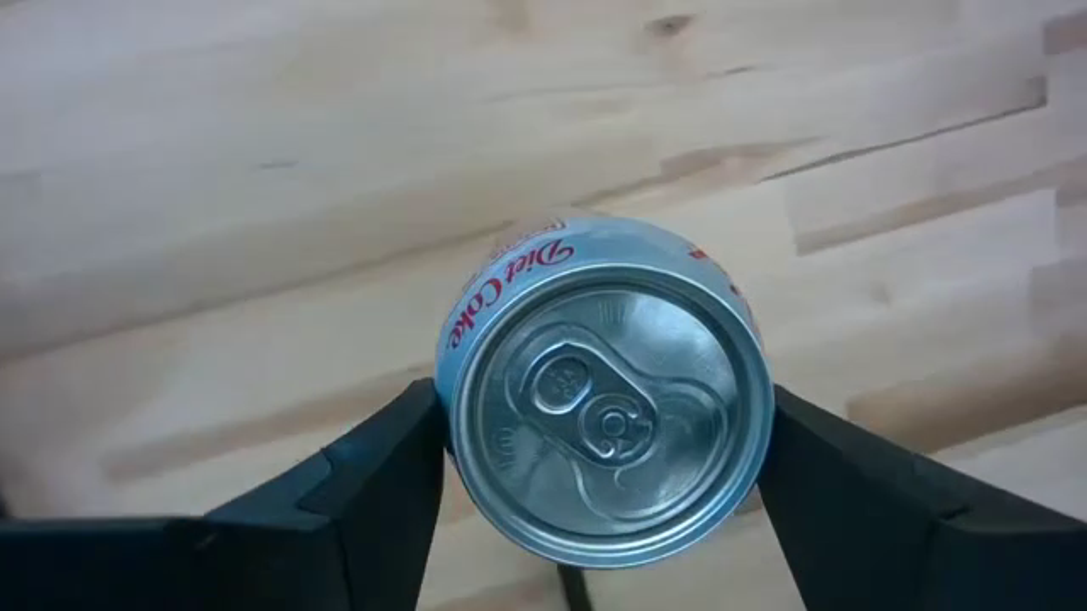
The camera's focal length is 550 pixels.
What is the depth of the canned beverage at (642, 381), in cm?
9.1
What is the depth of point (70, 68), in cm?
23.7
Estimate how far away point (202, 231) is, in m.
0.255
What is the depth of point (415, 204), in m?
0.265
